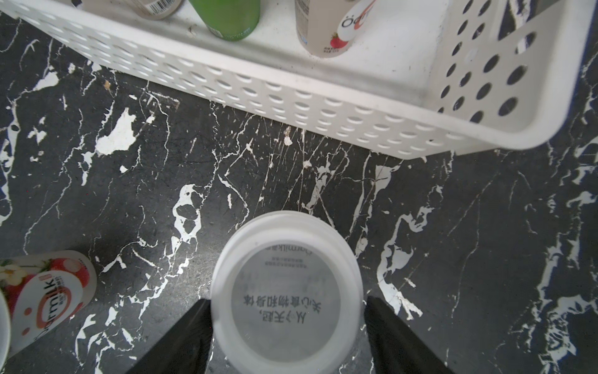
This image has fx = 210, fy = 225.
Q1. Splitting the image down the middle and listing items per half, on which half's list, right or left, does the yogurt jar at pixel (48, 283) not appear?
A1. right

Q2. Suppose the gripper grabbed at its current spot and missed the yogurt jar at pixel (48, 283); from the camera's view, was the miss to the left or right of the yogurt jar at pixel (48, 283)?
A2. right

